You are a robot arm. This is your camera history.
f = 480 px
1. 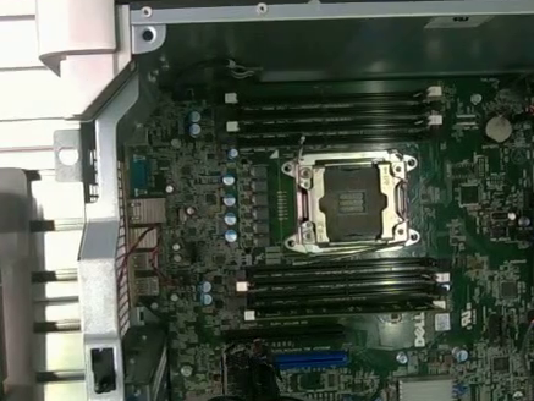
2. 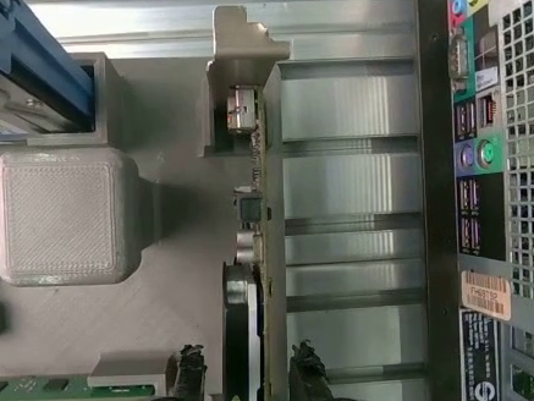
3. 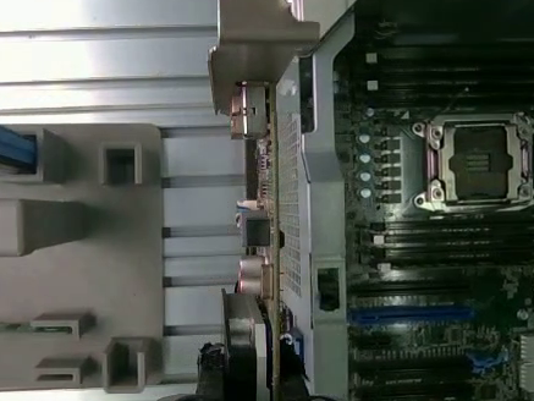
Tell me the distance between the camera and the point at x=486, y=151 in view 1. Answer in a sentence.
The camera is 38.1 centimetres from the point at x=486, y=151 in view 1.

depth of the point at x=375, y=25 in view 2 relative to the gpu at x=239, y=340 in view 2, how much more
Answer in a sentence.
Depth difference is 9.1 centimetres.

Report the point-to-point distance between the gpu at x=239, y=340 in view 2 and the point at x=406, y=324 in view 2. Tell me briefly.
Looks like 12.3 centimetres.

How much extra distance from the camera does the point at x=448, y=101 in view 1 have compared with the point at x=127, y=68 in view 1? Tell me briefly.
by 16.7 centimetres

